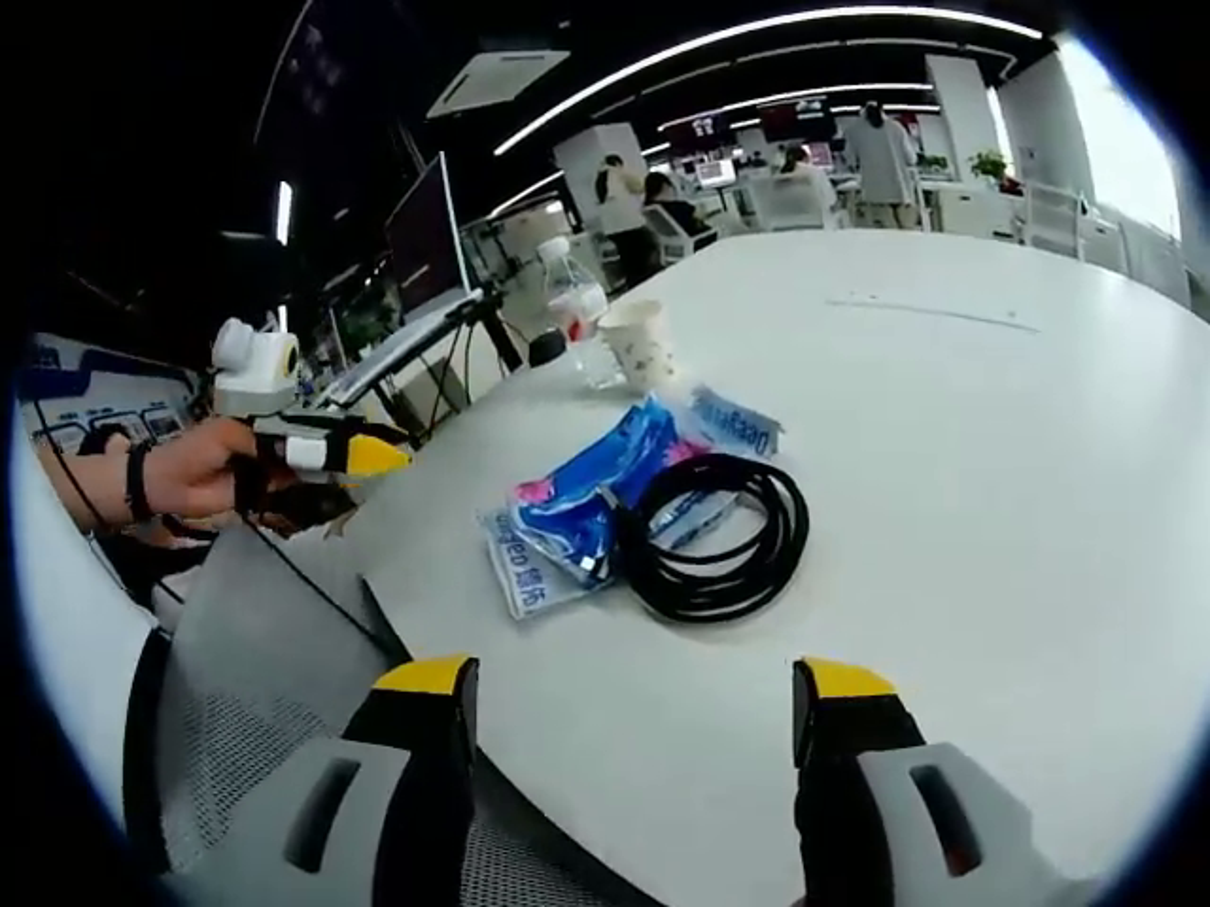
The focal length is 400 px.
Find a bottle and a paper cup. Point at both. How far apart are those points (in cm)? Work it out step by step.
Bottle: at (577, 301), depth ≈ 37.8 cm
Paper cup: at (632, 329), depth ≈ 34.2 cm
Difference across the image ≈ 7.2 cm
Depth difference = 37.8 - 34.2 = 3.6 cm
Straight-line distance = √(difference across the image² + depth difference²) = √(7.2² + 3.6²) = 8.0 cm
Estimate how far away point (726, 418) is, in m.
0.28
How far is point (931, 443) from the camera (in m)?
0.22
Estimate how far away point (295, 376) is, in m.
0.25
